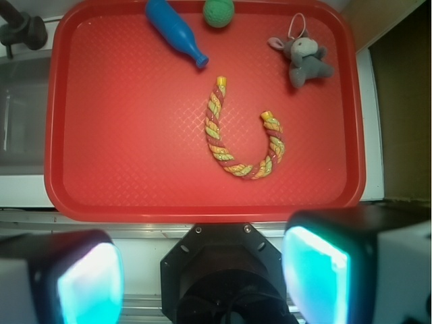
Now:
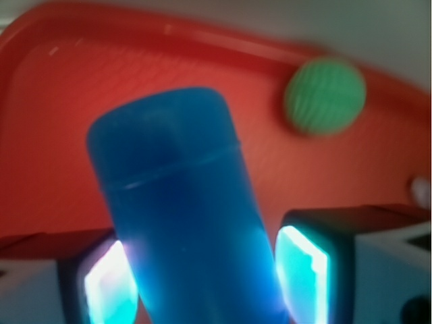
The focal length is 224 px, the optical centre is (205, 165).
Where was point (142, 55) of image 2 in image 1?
[127, 15]
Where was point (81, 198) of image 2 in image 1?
[112, 79]
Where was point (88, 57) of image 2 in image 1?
[103, 21]
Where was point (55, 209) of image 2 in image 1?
[100, 87]
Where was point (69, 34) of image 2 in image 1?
[93, 14]
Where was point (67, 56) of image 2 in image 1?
[94, 23]
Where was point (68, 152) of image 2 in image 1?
[103, 61]
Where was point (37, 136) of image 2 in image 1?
[87, 58]
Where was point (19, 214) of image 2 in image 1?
[83, 94]
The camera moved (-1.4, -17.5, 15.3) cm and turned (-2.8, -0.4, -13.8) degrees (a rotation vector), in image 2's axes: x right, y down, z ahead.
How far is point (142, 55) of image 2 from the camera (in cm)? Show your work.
Match in image 1: (127, 15)
Lens distortion: too large to triangulate
Depth: about 13.3 cm
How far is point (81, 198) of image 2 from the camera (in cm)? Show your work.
Match in image 1: (112, 79)
Lens distortion: small
Corrected for the turn = (112, 79) rotated by (2.8, 0.4, 13.8) degrees = (137, 46)
Parallax in y = 46 - 198 = -152 px
Pixels from centre = 46 - 165 = -119 px
Depth = (focal length * move down - pixels from centre * move ahead) / parallax = (224 * (-17.5) - (-119) * 15.3) / (-152) = (-3920 - (-1820.7)) / (-152) = -2099.3 / (-152) = 13.8 cm
